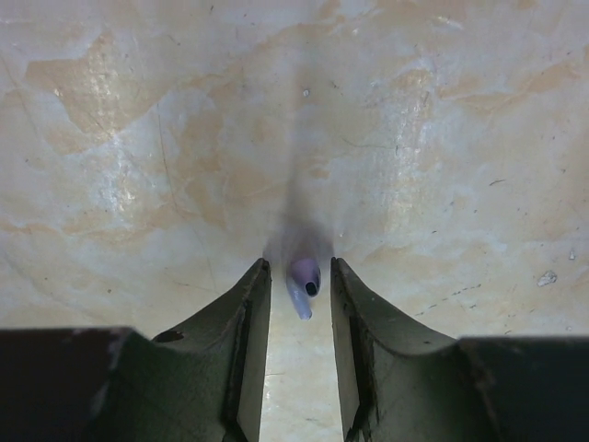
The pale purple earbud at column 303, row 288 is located 0.9 cm from the end effector's fingertips.
